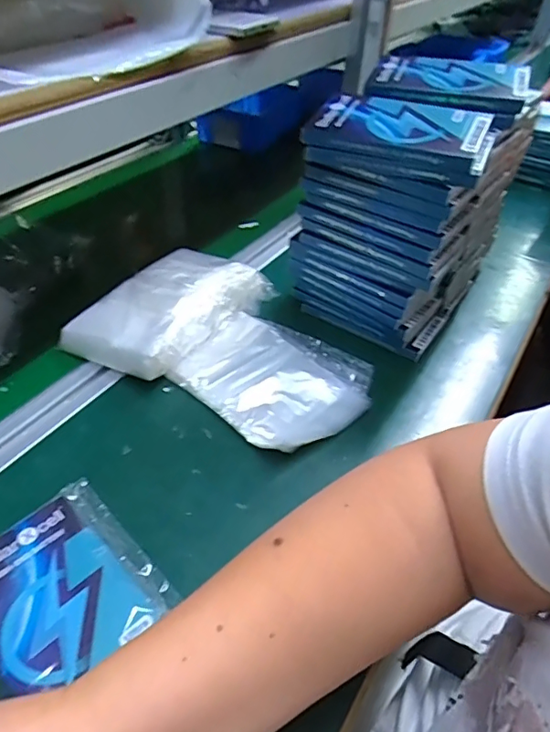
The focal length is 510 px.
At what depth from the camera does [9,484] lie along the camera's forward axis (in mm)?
389

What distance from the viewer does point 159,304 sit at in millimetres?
482

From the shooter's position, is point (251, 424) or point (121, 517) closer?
point (121, 517)

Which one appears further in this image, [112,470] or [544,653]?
[112,470]

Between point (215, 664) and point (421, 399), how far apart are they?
1.059 ft

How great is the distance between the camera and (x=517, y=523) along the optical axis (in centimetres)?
20.5

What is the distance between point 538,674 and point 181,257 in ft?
1.555

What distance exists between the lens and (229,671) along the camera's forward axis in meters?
0.194

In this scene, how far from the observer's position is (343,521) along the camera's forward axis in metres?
0.228

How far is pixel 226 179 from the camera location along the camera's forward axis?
0.866 meters

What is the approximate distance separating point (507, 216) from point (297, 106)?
0.433m

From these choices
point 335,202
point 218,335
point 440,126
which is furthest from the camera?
point 218,335

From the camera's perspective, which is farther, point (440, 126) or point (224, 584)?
point (440, 126)

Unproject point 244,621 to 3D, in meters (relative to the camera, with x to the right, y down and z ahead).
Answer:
(-0.012, 0.101, 0.202)

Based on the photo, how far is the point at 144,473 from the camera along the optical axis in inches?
15.62

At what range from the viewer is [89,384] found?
0.466 meters

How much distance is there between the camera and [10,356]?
45.1 centimetres

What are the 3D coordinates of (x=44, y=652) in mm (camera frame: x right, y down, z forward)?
(-126, 156, 278)

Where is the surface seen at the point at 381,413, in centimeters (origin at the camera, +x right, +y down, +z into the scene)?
(9.3, 4.1, 44.5)

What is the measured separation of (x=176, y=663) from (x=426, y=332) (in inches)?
15.93

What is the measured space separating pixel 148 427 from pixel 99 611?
16.2cm

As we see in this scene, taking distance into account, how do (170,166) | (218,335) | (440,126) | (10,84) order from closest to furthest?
1. (10,84)
2. (440,126)
3. (218,335)
4. (170,166)

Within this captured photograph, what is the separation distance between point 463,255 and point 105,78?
350mm
